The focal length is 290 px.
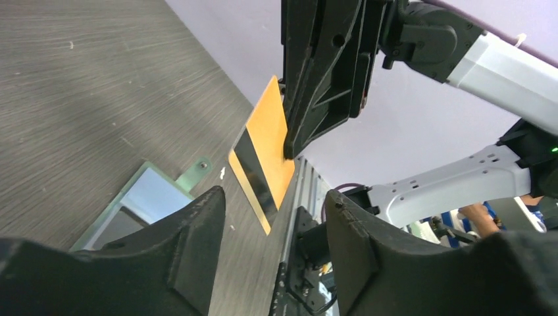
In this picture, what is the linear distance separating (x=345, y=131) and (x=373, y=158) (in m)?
0.10

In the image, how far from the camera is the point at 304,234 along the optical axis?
0.49m

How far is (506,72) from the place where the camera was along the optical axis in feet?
0.92

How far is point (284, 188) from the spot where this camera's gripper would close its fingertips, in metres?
0.04

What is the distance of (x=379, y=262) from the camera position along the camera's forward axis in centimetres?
7.0

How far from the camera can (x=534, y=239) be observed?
34 millimetres

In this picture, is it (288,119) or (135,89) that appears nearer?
(288,119)

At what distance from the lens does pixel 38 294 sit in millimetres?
38

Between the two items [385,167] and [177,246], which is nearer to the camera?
[177,246]

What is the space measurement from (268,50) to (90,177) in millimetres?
475

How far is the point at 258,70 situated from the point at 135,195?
0.45 meters

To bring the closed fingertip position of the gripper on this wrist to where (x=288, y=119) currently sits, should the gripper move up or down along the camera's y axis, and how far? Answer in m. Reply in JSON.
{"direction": "up", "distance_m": 0.043}

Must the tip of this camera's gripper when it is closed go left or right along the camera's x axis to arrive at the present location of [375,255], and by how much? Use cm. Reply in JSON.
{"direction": "right", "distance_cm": 2.7}

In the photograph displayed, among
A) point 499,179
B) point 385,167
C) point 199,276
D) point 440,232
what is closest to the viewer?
point 199,276

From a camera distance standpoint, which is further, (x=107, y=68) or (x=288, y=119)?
(x=107, y=68)

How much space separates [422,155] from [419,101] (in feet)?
0.46

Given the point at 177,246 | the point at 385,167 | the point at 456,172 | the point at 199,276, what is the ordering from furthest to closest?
the point at 385,167, the point at 456,172, the point at 199,276, the point at 177,246

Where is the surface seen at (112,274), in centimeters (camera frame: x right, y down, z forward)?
(-2.9, 2.0, 4.9)

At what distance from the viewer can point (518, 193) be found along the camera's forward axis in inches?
14.15

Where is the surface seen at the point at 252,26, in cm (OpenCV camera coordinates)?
(-5.7, -29.0, 61.4)

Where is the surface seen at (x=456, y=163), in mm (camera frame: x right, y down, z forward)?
(254, 5, 404)

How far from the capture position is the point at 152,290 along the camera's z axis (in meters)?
0.07

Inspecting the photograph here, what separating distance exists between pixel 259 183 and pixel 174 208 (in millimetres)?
201

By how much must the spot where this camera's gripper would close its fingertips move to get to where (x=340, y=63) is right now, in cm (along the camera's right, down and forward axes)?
(4.7, -8.8, 5.8)

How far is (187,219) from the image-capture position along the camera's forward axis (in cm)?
9.9

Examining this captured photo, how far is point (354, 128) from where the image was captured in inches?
27.77

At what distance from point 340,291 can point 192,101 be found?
431 millimetres
